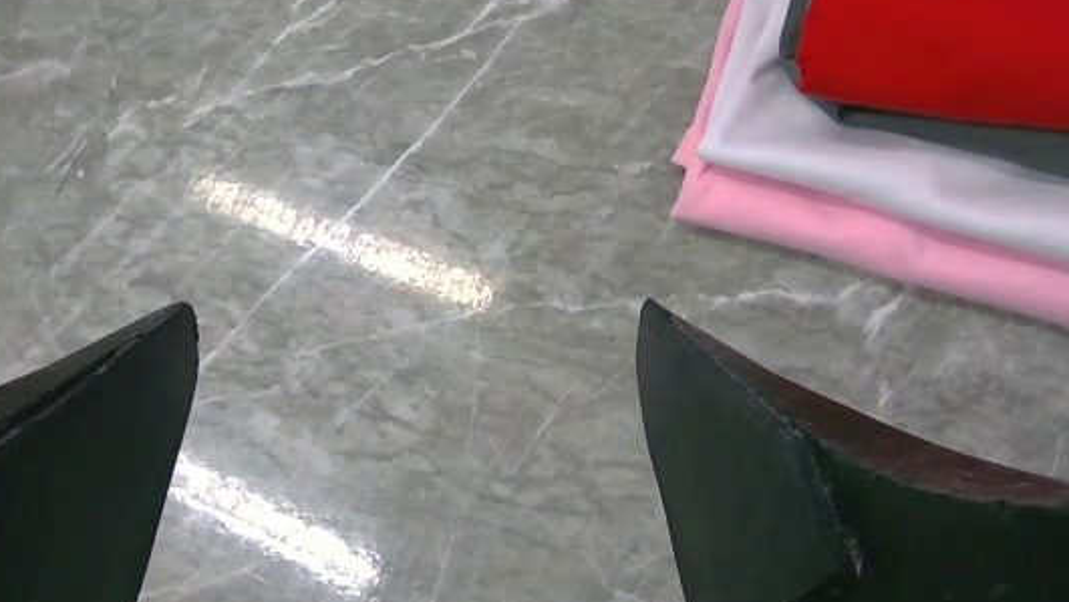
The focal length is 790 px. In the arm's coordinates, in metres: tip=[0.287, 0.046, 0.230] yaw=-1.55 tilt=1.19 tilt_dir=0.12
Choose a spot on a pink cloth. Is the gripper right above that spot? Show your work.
Pink cloth: at (784, 214)
Where the gripper would land: (550, 409)
Error right in the picture ≈ 0.104 m
Error up in the picture ≈ 0.078 m
Picture right, in the arm's axes = (cos(yaw), sin(yaw)) = (cos(-1.55), sin(-1.55)) = (0.021, -1.000)
Picture up, in the arm's axes = (-sin(yaw), cos(yaw)) = (1.000, 0.021)
Move = error right * picture right + error up * picture up = 0.104 * (0.021, -1.000) + 0.078 * (1.000, 0.021) = (0.080, -0.102) m
Goal = tip + move = (0.287, 0.046) + (0.080, -0.102) = (0.367, -0.056) m
Length of the move = sqrt(0.080^2 + (-0.102)^2) = 0.130 m
Lined up (within 0.02 m)? 0.130 >= 0.02, so no
